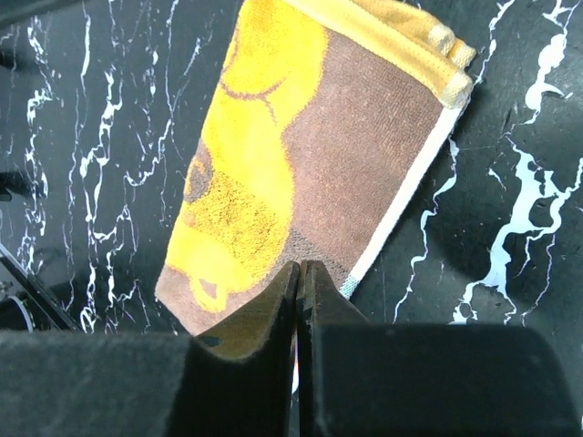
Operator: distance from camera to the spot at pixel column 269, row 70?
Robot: The depth of the spot at pixel column 269, row 70 is 20.8 cm.
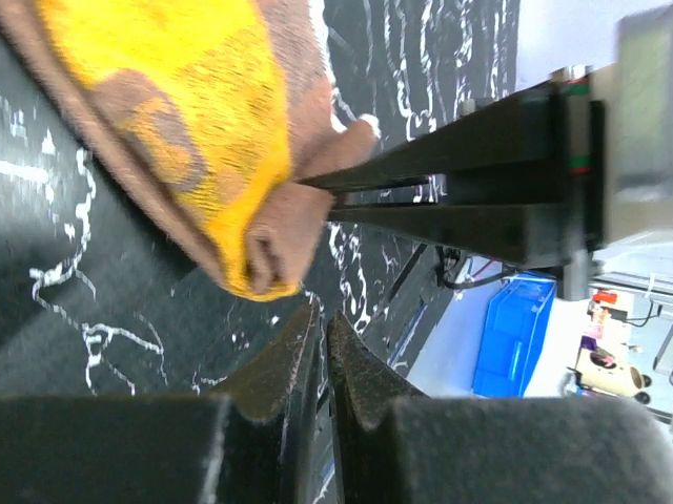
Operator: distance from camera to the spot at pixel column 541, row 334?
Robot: The depth of the spot at pixel column 541, row 334 is 104.1 cm.
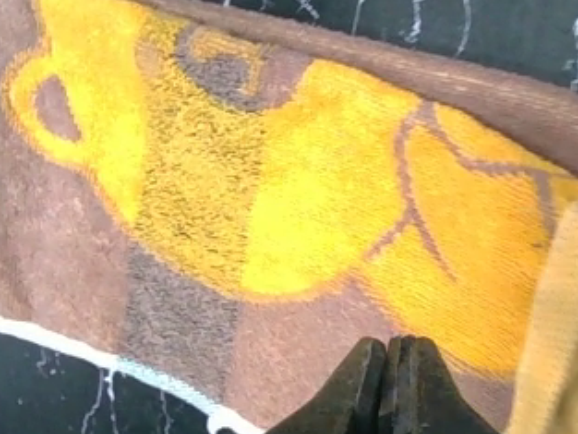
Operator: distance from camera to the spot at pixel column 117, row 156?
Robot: The depth of the spot at pixel column 117, row 156 is 28.6 cm.
